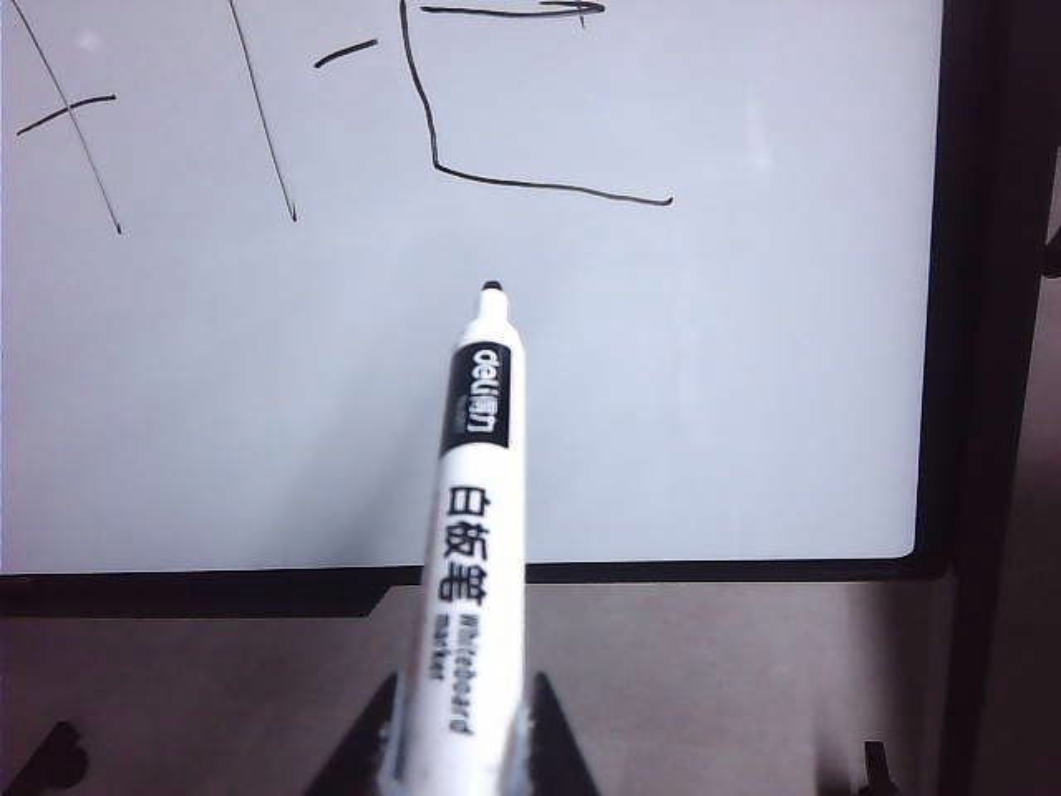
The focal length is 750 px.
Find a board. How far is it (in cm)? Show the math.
Location: (746, 367)
Edges: (12, 286), (927, 286)
Size in the image = 927 - 12 = 915 px
Real size ≈ 45.7 cm
Depth = focal length * real size / size in the image = 750 * 45.7 / 915 = 37.5 cm
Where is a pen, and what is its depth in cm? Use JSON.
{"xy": [468, 549], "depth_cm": 10.4}
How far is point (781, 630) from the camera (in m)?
1.16
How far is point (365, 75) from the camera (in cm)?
31.3
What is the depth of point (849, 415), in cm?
36.5
